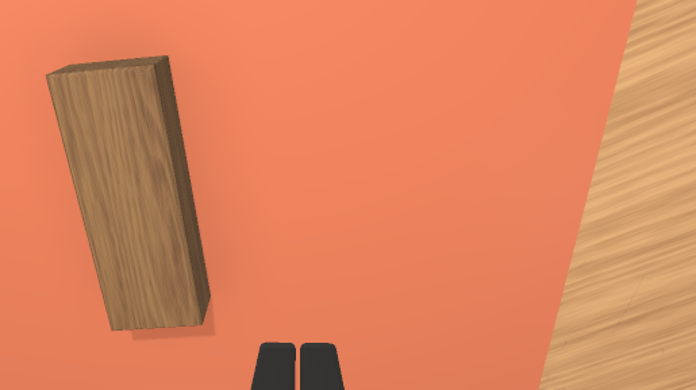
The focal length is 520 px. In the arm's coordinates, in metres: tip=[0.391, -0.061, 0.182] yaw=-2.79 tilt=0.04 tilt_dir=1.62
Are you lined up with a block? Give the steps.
Block: at (133, 189)
Spot straight below the gripper: (303, 124)
Error right in the picture ≈ -0.078 m
Error up in the picture ≈ -0.023 m
Picture right, in the arm's axes = (cos(yaw), sin(yaw)) = (cos(-2.79), sin(-2.79)) = (-0.939, -0.344)
Picture up, in the arm's axes = (-sin(yaw), cos(yaw)) = (0.344, -0.939)
Move = error right · picture right + error up · picture up = -0.078 · (-0.939, -0.344) + (-0.023) · (0.344, -0.939) = (0.065, 0.048) m
Goal = tip + move = (0.391, -0.061) + (0.065, 0.048) = (0.456, -0.013) m
Length of the move = √(0.065² + 0.048²) = 0.081 m
Lined up (within 0.02 m)? 0.081 ≥ 0.02, so no
